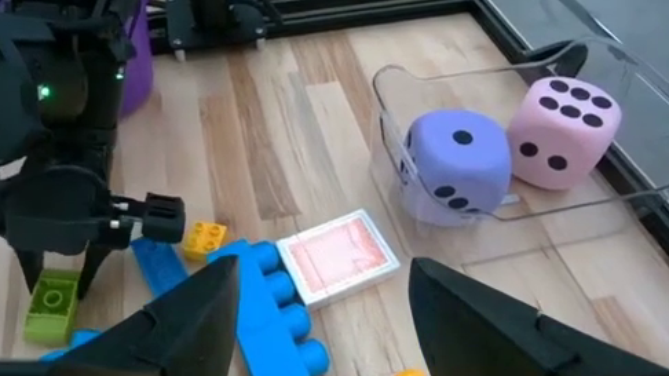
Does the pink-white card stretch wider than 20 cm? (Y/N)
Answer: N
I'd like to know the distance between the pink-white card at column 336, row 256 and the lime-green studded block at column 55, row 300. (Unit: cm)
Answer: 23.9
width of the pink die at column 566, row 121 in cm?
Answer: 8.1
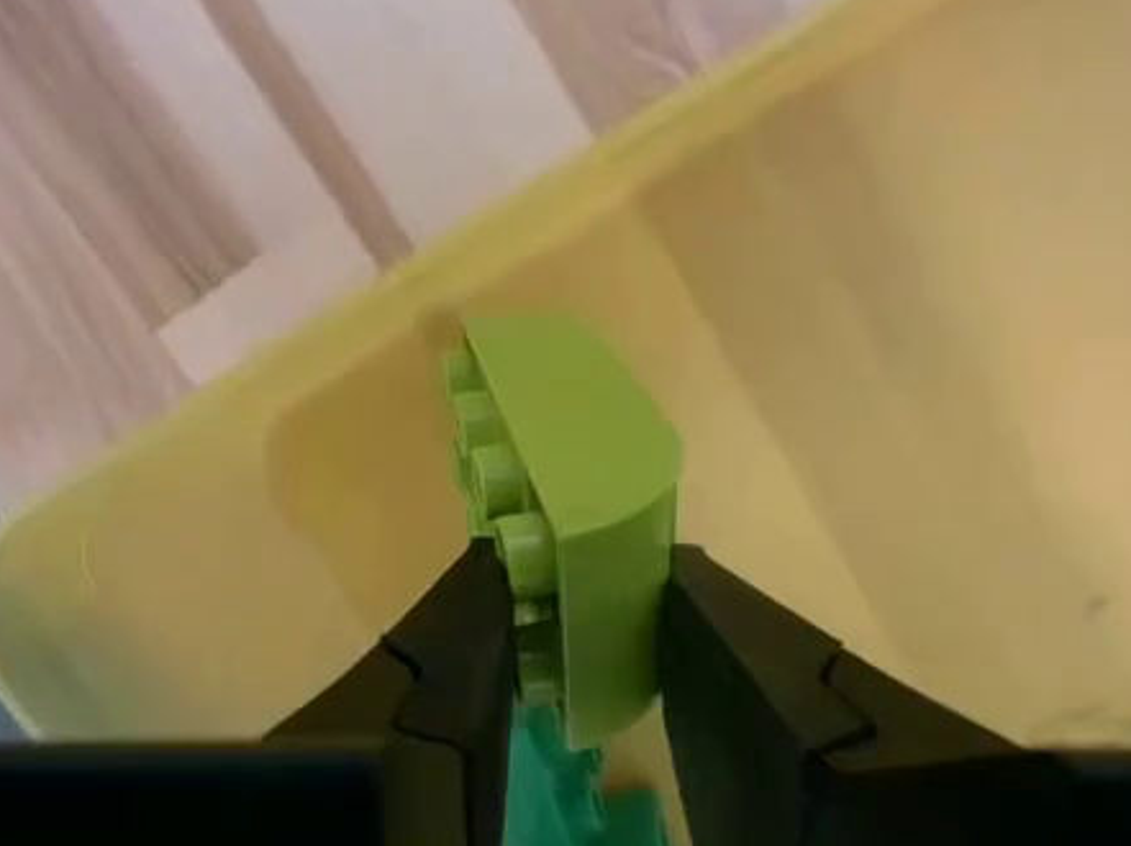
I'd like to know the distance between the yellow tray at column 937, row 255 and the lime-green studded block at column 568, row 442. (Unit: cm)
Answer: 8.3
